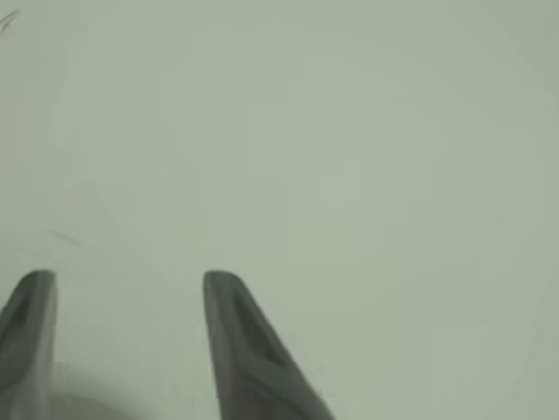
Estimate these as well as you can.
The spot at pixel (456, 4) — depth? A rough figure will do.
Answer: Depth: 53 cm.
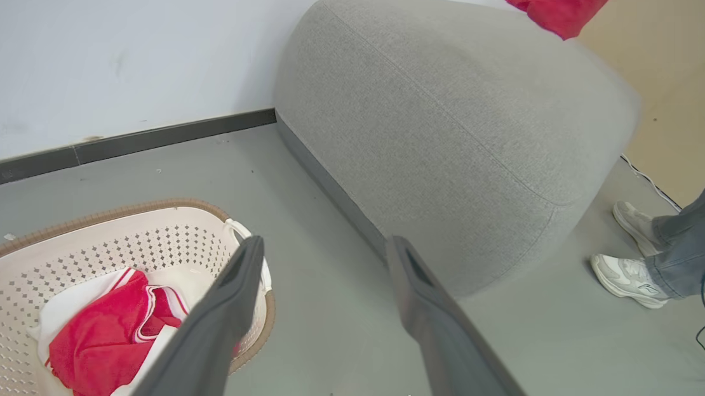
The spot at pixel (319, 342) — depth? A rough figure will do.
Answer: Depth: 51 cm.
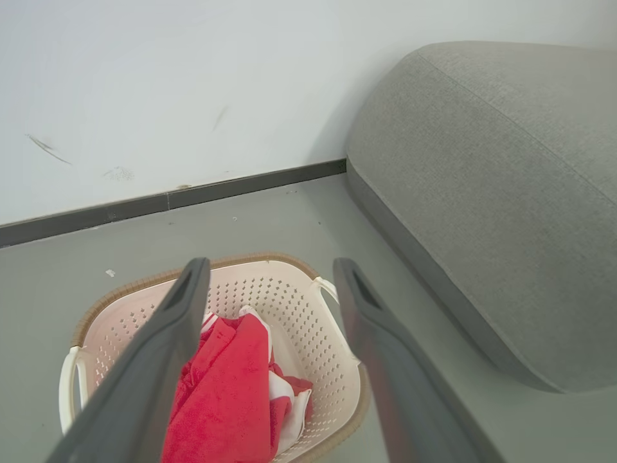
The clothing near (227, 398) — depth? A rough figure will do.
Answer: Depth: 33 cm.
